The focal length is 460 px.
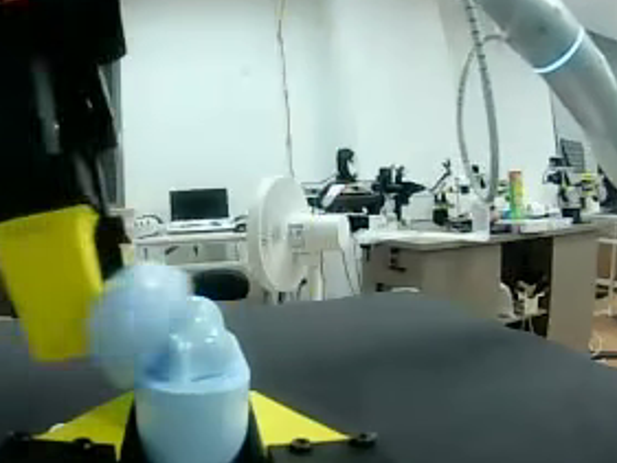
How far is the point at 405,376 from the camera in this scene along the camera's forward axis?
410 mm

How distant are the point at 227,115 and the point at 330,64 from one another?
77.4 centimetres

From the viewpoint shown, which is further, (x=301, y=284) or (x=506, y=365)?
(x=301, y=284)

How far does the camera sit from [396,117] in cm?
293.1

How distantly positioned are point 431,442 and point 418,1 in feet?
10.726

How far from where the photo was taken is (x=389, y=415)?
33.3cm

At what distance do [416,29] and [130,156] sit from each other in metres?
2.107

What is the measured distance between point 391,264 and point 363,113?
138.4 cm

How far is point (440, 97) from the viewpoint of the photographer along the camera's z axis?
3.028 metres

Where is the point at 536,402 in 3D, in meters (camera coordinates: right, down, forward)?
(0.194, 0.135, 0.327)

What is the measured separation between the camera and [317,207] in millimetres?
1855

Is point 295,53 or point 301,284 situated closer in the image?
point 301,284

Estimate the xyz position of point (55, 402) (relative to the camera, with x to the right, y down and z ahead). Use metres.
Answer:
(-0.207, 0.150, 0.331)

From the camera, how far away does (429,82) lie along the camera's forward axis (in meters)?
2.996

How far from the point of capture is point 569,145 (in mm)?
3512

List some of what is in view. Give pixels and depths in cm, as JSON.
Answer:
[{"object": "pale blue earbud case", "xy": [183, 402], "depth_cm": 7.8}]

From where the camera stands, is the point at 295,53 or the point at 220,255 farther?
the point at 295,53

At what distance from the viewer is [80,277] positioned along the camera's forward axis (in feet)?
0.398
